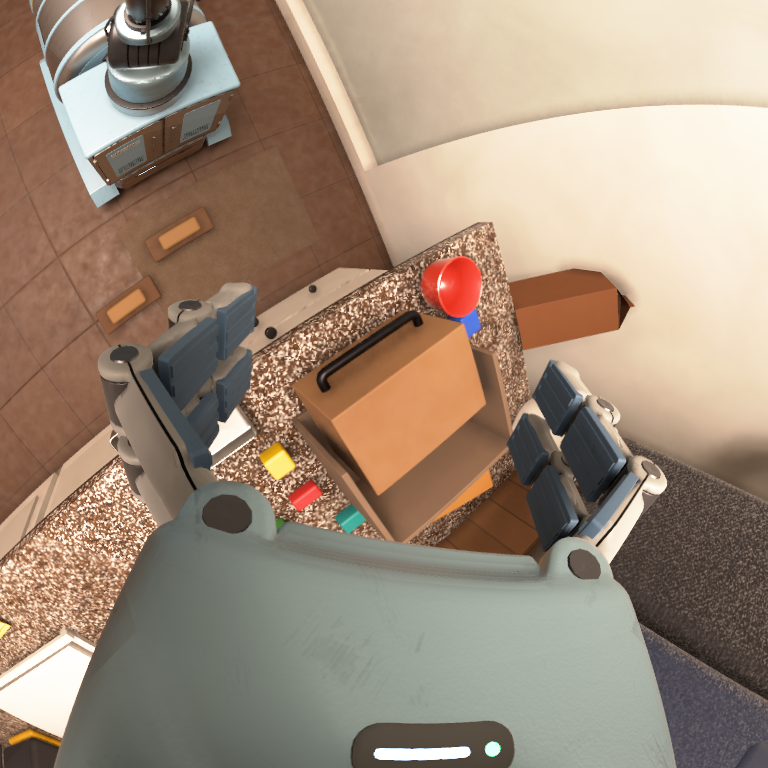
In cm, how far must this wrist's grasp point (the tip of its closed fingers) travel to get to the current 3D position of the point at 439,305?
49.2

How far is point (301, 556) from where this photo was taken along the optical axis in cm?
4.6

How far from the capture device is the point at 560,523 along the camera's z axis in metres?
0.108

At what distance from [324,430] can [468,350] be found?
0.836 feet

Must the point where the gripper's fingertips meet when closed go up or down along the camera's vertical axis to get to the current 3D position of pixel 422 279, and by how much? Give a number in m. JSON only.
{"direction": "up", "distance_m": 0.183}

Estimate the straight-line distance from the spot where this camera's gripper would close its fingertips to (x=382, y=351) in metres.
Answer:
0.398

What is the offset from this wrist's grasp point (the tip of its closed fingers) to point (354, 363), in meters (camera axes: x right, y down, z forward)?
(-0.049, -0.026, 0.398)

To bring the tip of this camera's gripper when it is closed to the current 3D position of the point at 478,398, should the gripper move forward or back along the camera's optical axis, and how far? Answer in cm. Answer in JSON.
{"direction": "forward", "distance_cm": 44.0}

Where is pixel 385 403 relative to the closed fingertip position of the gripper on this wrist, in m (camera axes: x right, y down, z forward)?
(-0.003, 0.031, 0.337)

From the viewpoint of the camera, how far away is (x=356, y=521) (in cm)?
72.4

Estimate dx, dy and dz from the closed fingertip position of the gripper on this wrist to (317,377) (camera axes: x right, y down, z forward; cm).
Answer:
(-9.7, -0.4, 35.3)

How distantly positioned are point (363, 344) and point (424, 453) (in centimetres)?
19.1

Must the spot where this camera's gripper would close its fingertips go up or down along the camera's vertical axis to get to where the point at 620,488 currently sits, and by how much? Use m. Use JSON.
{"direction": "down", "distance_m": 0.032}

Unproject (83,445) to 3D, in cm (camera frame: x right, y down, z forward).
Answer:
(-122.7, 25.1, 112.7)

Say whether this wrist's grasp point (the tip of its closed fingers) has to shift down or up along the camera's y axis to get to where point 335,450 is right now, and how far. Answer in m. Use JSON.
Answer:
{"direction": "down", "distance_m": 0.118}

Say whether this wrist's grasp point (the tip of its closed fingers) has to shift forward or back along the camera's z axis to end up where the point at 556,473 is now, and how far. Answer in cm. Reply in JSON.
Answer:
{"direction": "back", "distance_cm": 2.5}

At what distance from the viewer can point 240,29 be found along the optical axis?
0.921m

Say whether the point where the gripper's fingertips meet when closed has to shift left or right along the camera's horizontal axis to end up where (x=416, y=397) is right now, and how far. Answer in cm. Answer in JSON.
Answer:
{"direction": "right", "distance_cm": 4.1}

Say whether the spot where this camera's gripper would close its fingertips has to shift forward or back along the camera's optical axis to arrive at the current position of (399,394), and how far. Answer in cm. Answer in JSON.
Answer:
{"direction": "forward", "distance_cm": 34.6}

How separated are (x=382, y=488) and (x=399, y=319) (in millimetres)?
254
